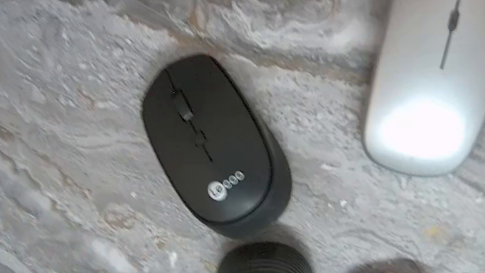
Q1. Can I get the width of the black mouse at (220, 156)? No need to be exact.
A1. 56 millimeters.

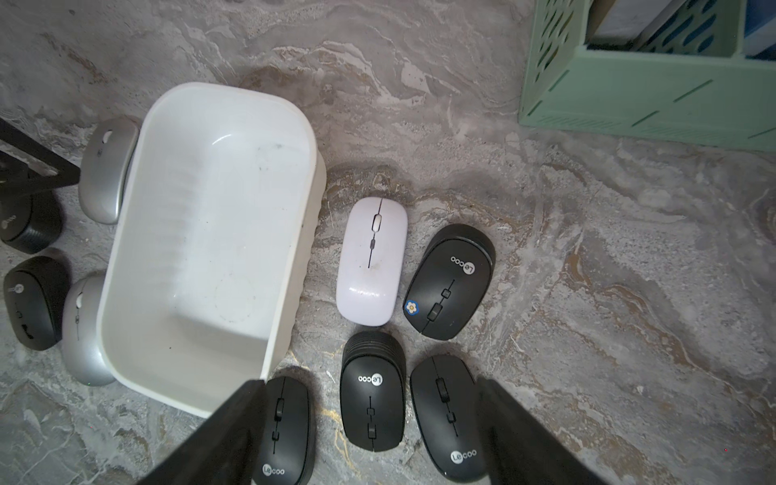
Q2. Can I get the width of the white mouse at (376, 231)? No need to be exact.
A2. 56 millimeters.

